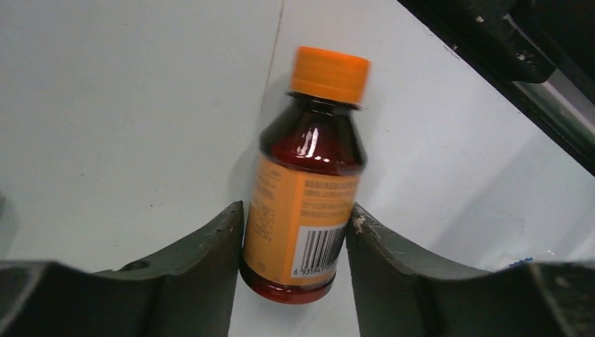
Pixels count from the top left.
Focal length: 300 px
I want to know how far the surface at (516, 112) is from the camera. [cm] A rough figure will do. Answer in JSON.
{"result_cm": 16}
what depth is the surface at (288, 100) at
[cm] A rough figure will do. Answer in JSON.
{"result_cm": 14}
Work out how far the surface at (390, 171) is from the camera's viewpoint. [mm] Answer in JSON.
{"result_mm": 162}
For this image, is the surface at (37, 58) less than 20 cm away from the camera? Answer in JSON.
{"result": true}
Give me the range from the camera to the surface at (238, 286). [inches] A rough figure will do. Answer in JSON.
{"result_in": 4}
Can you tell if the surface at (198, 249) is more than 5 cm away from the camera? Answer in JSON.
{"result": true}
